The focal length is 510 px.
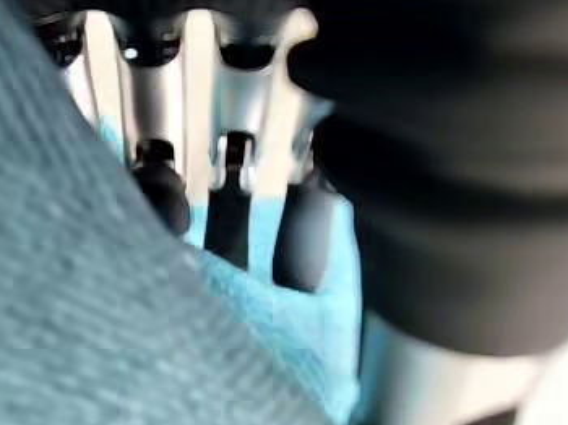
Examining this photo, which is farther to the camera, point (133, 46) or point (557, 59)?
point (133, 46)

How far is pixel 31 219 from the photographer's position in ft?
0.207

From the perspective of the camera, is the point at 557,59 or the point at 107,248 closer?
the point at 557,59

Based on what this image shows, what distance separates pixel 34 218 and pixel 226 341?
3.0 cm

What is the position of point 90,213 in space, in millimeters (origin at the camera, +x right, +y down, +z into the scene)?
(-26, 0, 65)

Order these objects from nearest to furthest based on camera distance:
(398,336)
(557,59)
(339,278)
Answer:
(557,59) < (398,336) < (339,278)

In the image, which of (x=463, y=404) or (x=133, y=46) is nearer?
(x=463, y=404)

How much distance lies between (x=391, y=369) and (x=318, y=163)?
0.029m

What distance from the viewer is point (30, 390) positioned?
0.200 ft

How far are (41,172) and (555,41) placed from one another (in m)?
0.056

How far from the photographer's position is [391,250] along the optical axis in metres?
0.058

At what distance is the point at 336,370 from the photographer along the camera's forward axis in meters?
0.100

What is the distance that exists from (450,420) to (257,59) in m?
0.087

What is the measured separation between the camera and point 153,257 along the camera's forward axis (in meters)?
0.067

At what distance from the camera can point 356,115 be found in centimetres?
5.7

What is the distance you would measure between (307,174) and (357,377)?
5.3 cm

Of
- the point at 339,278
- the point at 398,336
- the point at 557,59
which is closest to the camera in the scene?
the point at 557,59

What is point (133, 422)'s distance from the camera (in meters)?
0.068

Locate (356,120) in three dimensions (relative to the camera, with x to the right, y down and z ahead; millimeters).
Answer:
(8, -10, 57)

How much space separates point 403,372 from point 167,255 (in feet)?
0.112

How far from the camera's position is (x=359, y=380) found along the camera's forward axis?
75 mm

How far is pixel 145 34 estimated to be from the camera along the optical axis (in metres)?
0.114

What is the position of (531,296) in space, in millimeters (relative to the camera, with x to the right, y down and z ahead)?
(25, 9, 55)
